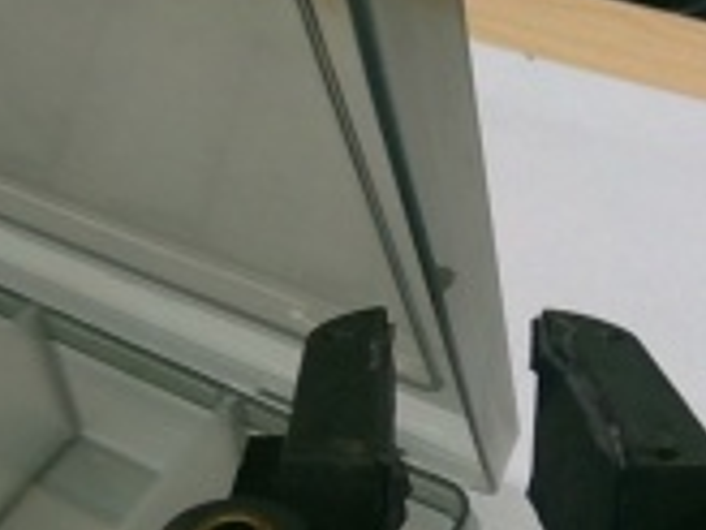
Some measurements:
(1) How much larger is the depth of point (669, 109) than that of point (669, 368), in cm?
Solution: 8.4
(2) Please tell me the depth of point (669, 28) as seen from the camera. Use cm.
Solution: 40.1
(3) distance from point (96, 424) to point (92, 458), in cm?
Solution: 0.8
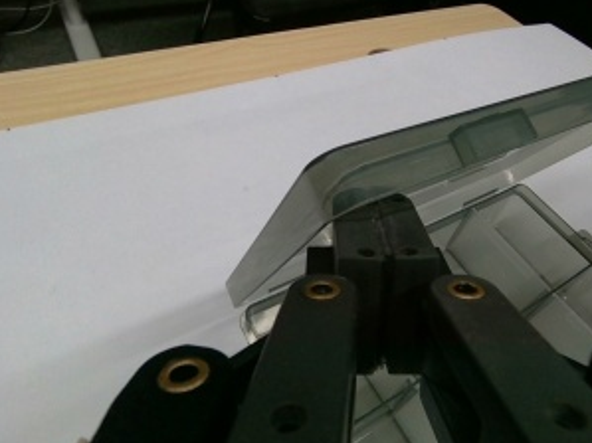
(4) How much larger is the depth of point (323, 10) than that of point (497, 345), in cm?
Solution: 93.8
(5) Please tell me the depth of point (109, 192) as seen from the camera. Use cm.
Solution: 28.0
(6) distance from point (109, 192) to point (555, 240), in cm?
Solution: 27.5
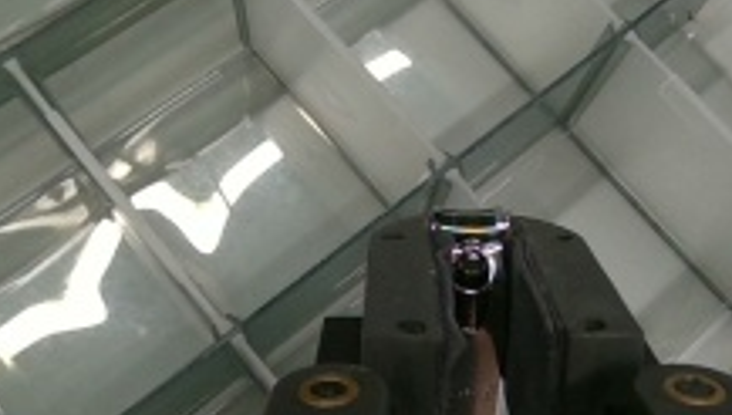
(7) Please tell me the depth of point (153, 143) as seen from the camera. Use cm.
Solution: 17.7
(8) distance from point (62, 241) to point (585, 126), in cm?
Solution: 12.4
